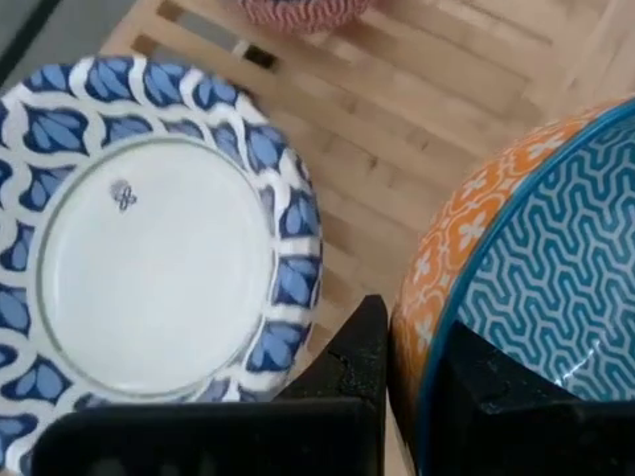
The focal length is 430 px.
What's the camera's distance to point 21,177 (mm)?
223 millimeters

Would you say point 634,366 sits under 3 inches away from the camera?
no

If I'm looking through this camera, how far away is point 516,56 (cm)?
23.2 centimeters

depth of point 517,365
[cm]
6.6 centimeters

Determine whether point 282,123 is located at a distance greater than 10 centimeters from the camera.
yes

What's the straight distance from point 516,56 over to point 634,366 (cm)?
18.2 centimeters

